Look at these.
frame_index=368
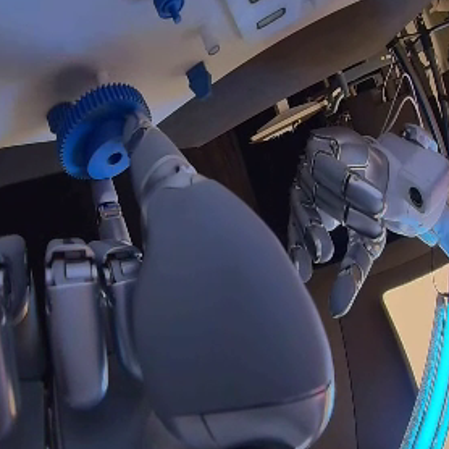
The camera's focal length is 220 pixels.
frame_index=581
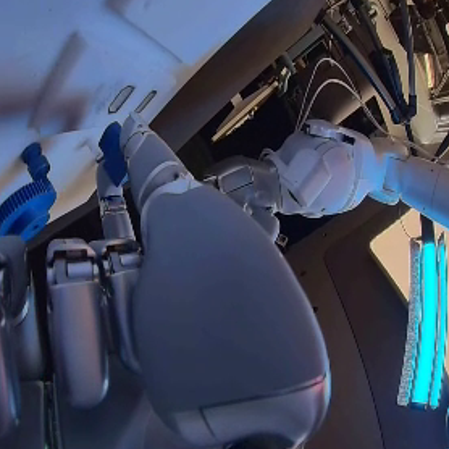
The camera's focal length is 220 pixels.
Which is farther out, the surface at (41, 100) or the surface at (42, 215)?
It would be the surface at (42, 215).
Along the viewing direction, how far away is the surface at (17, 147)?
0.079 m or so.
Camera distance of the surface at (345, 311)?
The depth is 1.753 m.
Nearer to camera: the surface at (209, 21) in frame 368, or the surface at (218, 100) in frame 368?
The surface at (209, 21) in frame 368 is closer.
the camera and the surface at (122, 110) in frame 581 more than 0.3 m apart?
no
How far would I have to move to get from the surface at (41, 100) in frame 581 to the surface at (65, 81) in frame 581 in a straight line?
The distance is about 0.017 m.
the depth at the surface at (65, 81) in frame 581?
Roughly 0.071 m.
